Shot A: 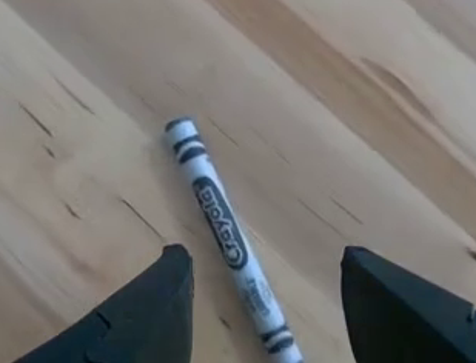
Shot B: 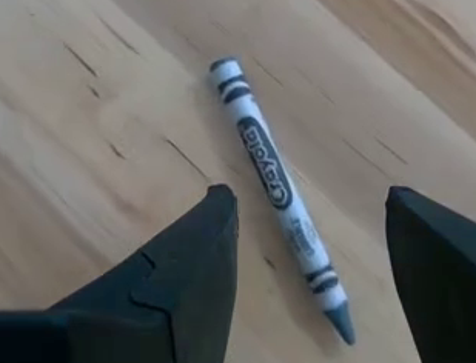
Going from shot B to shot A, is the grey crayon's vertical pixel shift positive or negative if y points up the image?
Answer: negative
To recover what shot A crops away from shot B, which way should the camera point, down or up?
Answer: down
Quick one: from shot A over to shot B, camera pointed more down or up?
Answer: down
